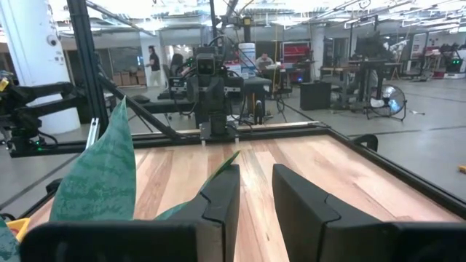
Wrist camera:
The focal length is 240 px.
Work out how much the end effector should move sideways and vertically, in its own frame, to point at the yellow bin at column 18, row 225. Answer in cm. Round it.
left: 30 / down: 17
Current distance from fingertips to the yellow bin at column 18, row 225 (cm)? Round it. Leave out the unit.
38
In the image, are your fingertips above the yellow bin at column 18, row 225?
yes
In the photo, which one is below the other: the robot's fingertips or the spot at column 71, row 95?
the robot's fingertips
